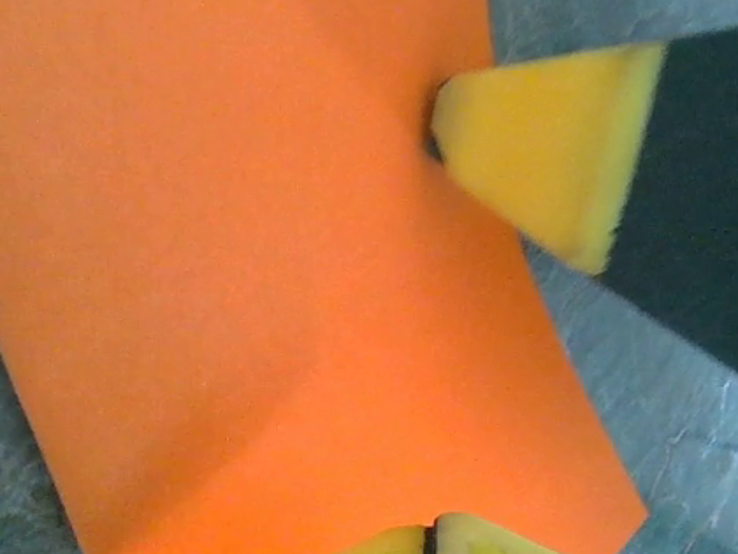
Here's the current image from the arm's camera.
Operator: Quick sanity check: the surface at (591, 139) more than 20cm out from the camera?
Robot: no
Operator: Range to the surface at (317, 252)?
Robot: The depth is 11.2cm.
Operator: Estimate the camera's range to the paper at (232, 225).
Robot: About 10.1cm.
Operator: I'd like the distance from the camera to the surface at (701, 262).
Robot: 9.9cm from the camera.
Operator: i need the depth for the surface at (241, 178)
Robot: Depth: 10.1cm.
